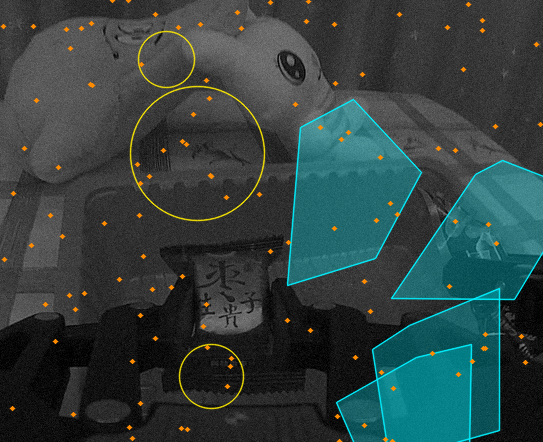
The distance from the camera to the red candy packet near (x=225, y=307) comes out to 13.7 centimetres.
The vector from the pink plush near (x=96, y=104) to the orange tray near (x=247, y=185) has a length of 12.9 centimetres.
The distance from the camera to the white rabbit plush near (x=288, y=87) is 31.3 centimetres.
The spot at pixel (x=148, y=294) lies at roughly 25.9 centimetres from the camera.
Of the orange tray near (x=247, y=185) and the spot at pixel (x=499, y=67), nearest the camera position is the orange tray near (x=247, y=185).
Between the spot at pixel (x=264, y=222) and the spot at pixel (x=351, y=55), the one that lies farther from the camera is the spot at pixel (x=351, y=55).
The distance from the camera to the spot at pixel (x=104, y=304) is 21.2 centimetres.
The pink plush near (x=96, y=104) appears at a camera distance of 28.5 centimetres.
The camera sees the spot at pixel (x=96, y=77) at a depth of 29.6 centimetres.
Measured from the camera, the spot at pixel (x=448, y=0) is 60.5 centimetres away.
